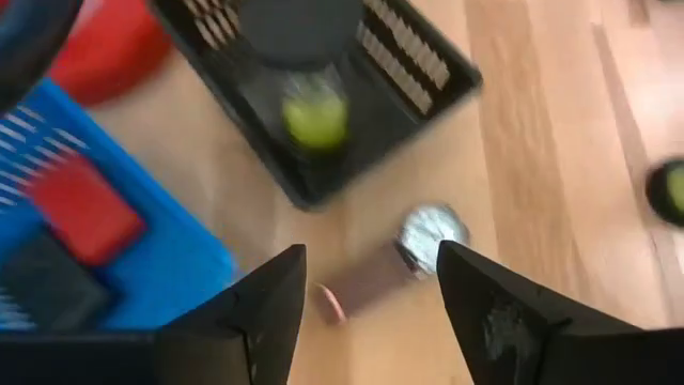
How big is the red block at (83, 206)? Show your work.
Physical size ≈ 6.2 cm
Opposite edges: (52, 169), (119, 251)
Apparent size = √((119 - 52)² + (251 - 169)²) = 106 px
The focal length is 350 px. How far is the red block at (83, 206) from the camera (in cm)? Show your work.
Distance = focal length · physical size / apparent size = 350 · 6.2 / 106 = 20.5 cm
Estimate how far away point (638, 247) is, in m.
0.205
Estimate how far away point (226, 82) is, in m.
0.223
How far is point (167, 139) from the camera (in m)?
0.220
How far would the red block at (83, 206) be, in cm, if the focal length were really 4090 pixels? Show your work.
Distance = focal length · physical size / apparent size = 4090 · 6.2 / 106 = 239.2 cm
